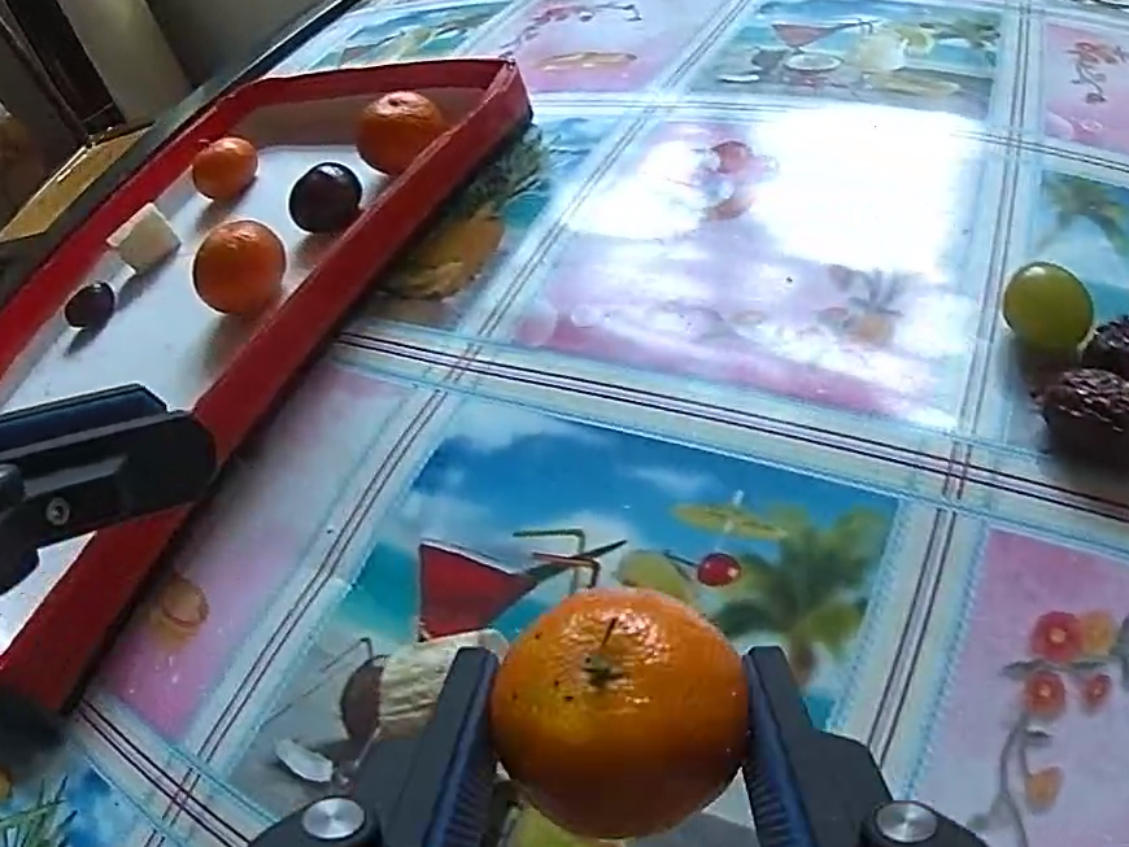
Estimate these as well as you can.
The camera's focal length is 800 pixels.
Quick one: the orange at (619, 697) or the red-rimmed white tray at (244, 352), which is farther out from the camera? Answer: the red-rimmed white tray
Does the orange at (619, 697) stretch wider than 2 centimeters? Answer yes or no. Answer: yes
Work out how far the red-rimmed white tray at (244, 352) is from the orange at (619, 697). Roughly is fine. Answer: 18 centimeters
